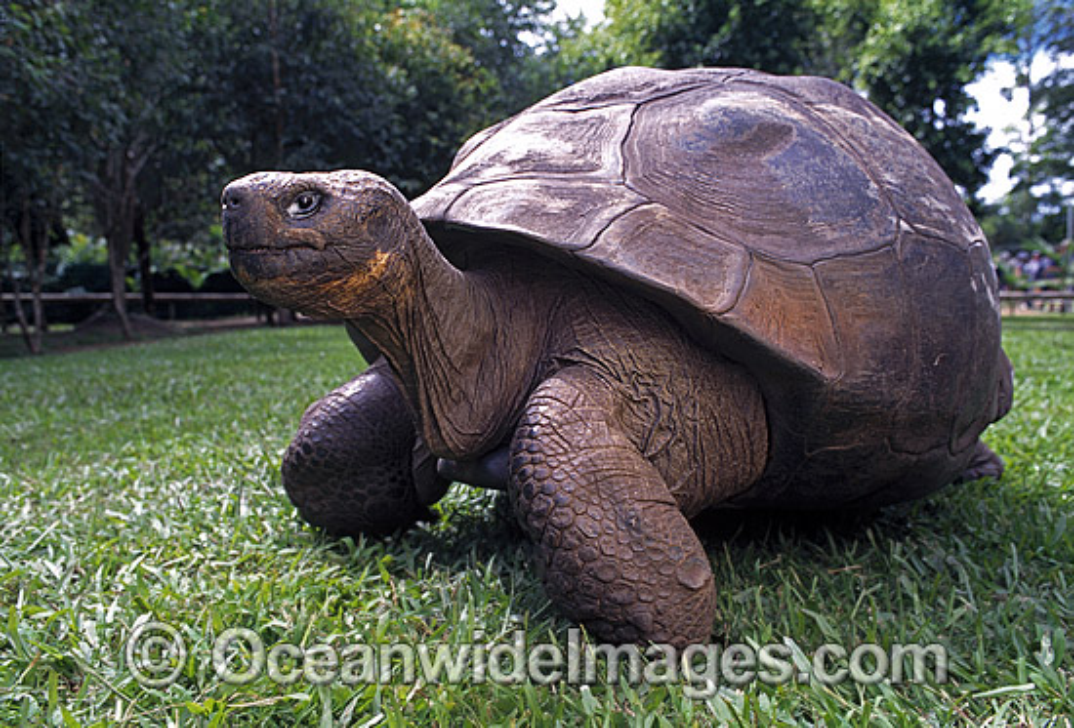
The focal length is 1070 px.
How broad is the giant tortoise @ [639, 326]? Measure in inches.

About 30.3 in

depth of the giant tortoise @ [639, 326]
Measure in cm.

About 144.0 cm

